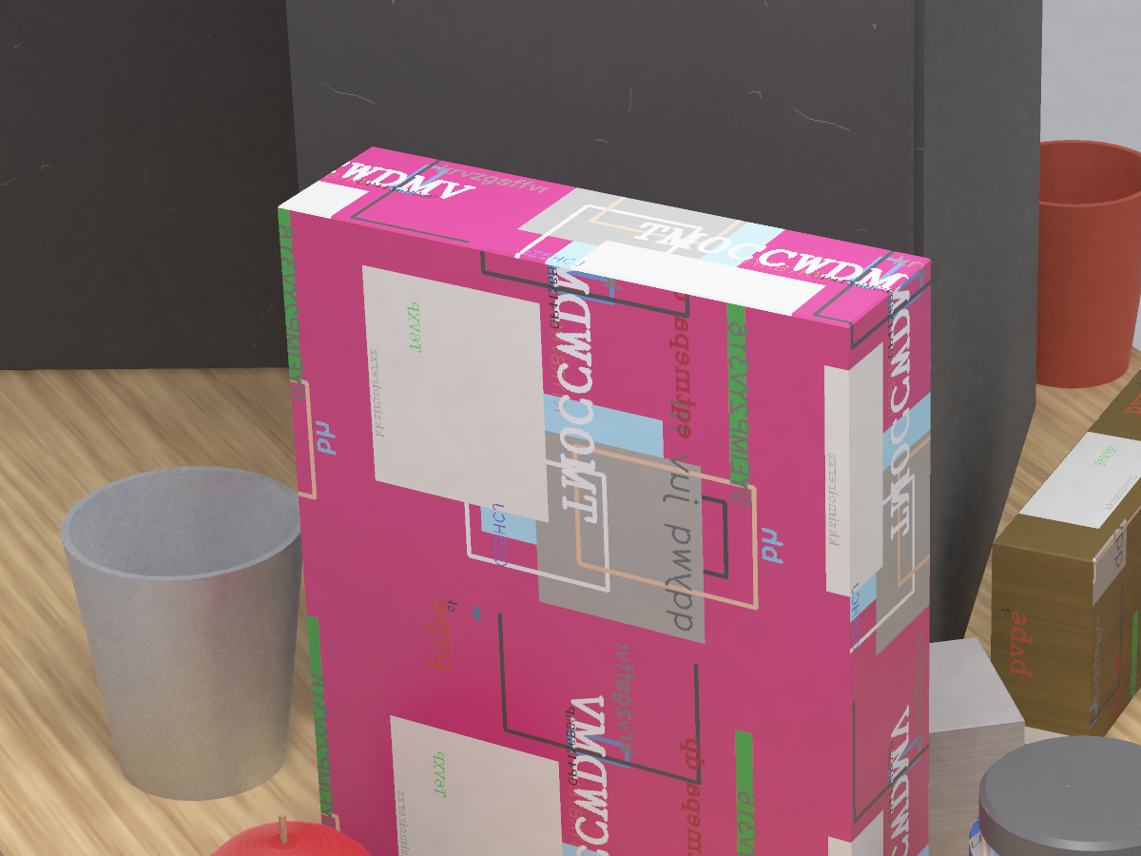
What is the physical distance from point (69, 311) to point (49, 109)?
9.7 cm

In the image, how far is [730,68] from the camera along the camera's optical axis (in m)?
1.411

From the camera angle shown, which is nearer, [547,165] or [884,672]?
[884,672]

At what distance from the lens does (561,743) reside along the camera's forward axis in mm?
1376

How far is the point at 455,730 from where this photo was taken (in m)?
1.398

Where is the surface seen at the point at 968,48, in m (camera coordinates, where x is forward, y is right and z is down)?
(1.507, 0.145, -0.138)

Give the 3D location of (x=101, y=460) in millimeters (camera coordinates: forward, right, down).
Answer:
(1781, -202, 14)

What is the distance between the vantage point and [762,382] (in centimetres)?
127.3

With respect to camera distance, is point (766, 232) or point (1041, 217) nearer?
point (766, 232)

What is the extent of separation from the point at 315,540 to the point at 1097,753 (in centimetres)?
27.2

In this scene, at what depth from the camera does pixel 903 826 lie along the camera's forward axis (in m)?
1.364

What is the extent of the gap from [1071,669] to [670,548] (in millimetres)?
256

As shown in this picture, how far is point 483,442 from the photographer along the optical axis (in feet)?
4.399

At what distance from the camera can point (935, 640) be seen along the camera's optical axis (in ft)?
5.041

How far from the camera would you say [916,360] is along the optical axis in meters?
1.296

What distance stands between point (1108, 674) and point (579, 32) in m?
0.322

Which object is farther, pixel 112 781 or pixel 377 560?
pixel 112 781
